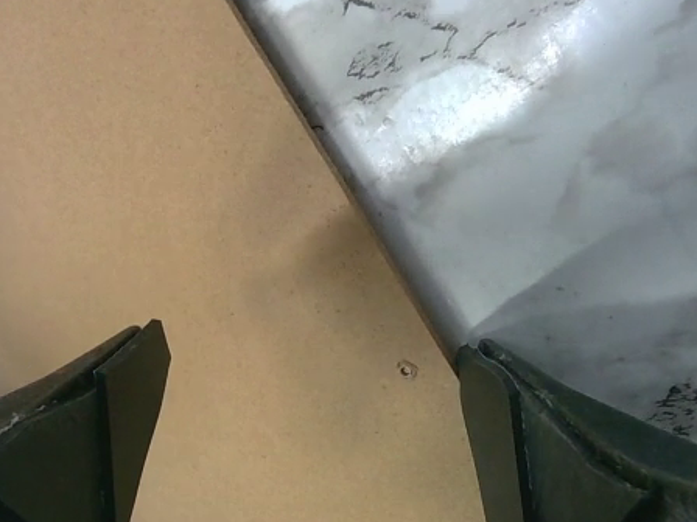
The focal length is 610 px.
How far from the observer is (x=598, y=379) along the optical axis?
13.4 cm

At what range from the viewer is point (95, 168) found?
0.202 meters

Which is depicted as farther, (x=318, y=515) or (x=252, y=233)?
(x=318, y=515)

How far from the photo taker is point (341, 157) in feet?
0.498

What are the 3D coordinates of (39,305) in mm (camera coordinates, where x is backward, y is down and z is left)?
(-261, 19, 135)

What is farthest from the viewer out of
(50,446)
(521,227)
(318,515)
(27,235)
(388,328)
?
(27,235)

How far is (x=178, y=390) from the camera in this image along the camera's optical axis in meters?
0.225

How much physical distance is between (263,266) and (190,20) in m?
0.068

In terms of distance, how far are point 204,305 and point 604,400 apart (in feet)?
0.400

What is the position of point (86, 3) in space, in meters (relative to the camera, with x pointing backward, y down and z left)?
(-0.175, -0.075, 0.076)

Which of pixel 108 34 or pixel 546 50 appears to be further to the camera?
pixel 108 34

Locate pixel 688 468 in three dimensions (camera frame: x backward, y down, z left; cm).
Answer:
(-7.0, 2.4, -3.9)

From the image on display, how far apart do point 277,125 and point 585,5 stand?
3.00 inches

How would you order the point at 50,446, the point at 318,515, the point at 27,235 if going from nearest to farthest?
the point at 50,446, the point at 318,515, the point at 27,235

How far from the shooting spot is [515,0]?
0.369 feet

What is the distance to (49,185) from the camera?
22.2cm

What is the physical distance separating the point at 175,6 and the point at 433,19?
73 mm

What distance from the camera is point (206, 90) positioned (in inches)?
6.39

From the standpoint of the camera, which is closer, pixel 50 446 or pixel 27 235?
pixel 50 446

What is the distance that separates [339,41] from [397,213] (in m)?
0.042

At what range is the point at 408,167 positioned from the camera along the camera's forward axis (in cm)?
14.1

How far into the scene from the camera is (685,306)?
0.116 metres

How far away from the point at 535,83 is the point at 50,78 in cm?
15.8
